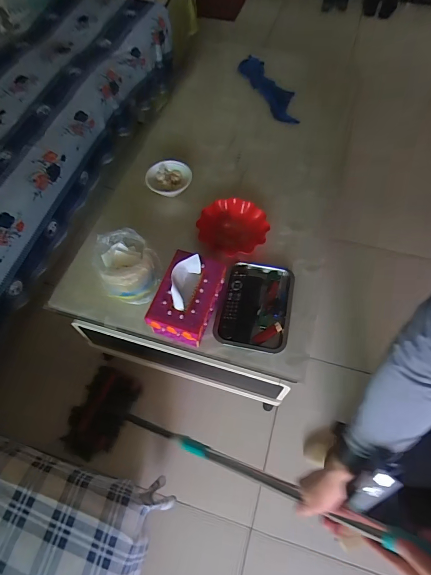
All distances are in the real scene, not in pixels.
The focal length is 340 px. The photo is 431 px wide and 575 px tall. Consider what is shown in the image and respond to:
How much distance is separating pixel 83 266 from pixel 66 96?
88.0 centimetres

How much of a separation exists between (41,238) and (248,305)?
36.79 inches

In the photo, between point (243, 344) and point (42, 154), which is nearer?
point (243, 344)

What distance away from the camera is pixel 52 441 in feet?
4.031

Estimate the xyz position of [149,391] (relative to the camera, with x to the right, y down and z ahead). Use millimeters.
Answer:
(-250, 396, 1292)

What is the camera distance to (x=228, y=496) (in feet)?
3.866

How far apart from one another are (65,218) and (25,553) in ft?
3.848

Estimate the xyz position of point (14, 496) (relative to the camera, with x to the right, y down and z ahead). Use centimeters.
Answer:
(-44.4, 46.2, 74.8)

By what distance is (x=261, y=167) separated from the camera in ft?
4.180

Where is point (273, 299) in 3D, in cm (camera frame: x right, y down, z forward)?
(15.8, 3.3, 93.0)

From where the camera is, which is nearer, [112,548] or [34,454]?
[112,548]

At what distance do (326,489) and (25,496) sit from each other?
66.1 centimetres

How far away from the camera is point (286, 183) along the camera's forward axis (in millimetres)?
1268

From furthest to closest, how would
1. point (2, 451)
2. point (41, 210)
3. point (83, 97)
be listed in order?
point (83, 97) > point (41, 210) > point (2, 451)

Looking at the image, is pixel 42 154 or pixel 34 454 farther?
pixel 42 154

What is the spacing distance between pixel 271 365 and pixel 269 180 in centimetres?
73.9

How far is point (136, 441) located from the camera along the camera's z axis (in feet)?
4.026

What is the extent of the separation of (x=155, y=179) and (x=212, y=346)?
600 millimetres

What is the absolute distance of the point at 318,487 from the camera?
48.7 cm

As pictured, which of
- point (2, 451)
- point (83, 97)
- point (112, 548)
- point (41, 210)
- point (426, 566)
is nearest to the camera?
point (426, 566)

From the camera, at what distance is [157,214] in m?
1.125

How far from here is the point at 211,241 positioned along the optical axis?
1.029m

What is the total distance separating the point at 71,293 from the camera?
953 mm
